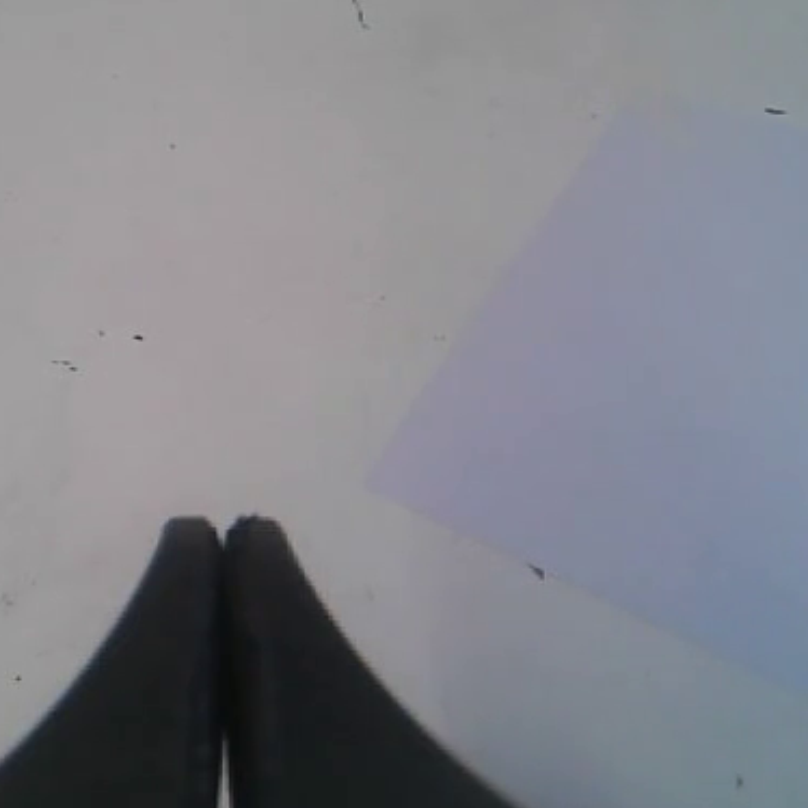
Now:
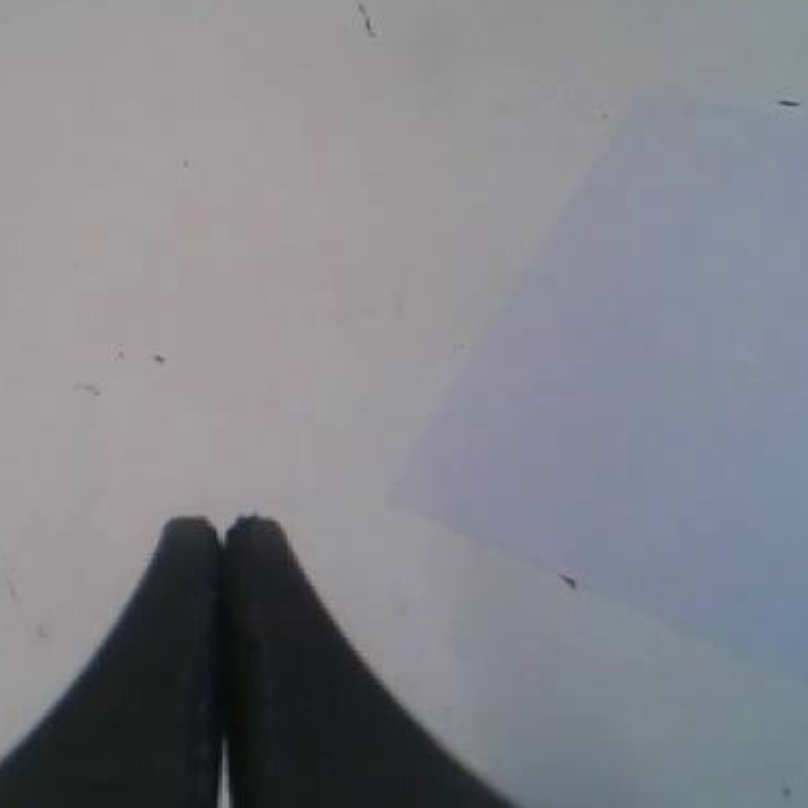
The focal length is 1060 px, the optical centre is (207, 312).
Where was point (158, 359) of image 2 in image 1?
[137, 338]
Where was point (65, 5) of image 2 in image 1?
out of view
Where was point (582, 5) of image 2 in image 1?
[576, 7]
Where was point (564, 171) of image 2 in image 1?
[553, 170]
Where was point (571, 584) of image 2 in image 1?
[540, 575]
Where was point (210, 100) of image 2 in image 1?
[201, 85]
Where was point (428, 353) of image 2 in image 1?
[411, 344]
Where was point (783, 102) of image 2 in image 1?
[769, 110]
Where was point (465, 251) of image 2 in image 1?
[451, 245]
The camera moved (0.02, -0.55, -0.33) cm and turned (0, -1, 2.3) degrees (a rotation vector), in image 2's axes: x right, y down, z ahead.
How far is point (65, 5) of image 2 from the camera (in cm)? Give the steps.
Match in image 1: out of view, so can't triangulate
Depth ≈ 50.4 cm
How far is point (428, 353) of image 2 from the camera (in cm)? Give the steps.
Match in image 1: (411, 344)
Lens distortion: small
With the camera's turn undone = (411, 344) rotated by (0, 1, -2.3) degrees = (431, 335)
Disparity in y = 335 − 353 = -18 px
Pixels from centre = 335 − 312 = 23 px
Depth = (focal length × move down − pixels from centre × move ahead) ÷ disparity = (1060 × (-0.55) − 23 × (-0.33)) ÷ (-18) = (-583 − (-7.59)) ÷ (-18) = -575.41 ÷ (-18) = 32.0 cm
